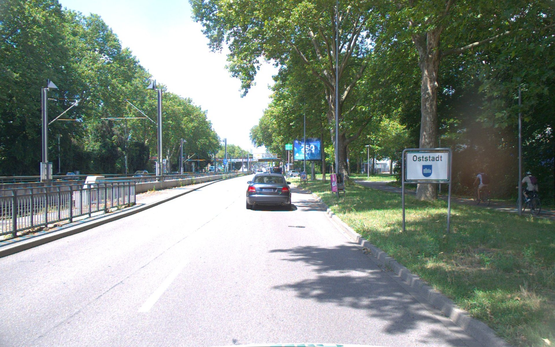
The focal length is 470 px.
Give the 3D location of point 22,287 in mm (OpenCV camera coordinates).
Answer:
(-3416, 1468, 6130)

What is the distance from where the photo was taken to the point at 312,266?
25.5 feet

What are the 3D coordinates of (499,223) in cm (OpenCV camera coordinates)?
(572, 131, 1225)

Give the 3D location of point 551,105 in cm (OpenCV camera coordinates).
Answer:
(1300, -300, 2248)

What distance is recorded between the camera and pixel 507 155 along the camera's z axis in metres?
30.9

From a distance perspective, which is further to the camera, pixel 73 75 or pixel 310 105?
pixel 73 75

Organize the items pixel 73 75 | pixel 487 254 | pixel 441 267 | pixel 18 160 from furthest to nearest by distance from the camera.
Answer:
pixel 73 75 → pixel 18 160 → pixel 487 254 → pixel 441 267

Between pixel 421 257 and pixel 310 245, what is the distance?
292 cm

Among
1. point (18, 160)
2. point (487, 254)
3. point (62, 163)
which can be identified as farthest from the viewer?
point (62, 163)

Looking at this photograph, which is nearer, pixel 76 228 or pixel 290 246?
pixel 290 246

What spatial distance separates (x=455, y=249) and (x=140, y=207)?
1331 centimetres

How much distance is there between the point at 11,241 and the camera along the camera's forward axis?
932 cm

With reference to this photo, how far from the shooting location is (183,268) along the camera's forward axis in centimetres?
751

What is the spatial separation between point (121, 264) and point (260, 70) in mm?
25950

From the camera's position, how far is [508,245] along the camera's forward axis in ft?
26.5

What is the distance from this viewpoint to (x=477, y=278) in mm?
6021

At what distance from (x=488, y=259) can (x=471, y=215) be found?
8.25 meters

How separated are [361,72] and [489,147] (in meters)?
11.7

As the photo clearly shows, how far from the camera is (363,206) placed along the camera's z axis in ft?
57.4

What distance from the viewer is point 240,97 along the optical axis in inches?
1282

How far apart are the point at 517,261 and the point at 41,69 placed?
50253 mm

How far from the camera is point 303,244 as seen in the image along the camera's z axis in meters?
10.2

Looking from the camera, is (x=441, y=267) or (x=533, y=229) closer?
(x=441, y=267)
